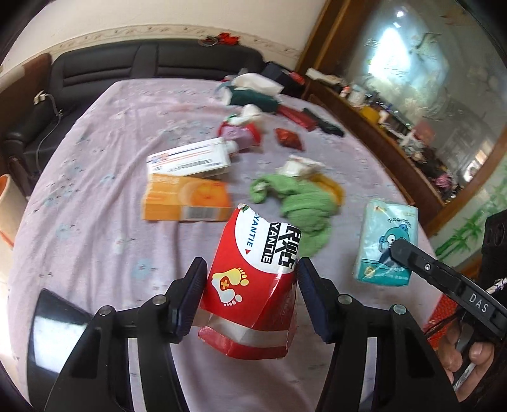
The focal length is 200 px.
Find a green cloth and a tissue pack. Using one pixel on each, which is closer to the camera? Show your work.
Green cloth: pixel (309, 208), depth ≈ 24.3 cm
Tissue pack: pixel (388, 222), depth ≈ 14.1 cm
Comparison: 14.1 < 24.3
Answer: tissue pack
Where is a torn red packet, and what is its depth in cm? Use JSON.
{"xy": [249, 298], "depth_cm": 9.8}
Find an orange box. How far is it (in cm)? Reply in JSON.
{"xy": [171, 198], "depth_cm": 20.8}
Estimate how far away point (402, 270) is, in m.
0.129
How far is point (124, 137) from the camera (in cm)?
28.7
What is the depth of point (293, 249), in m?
0.106
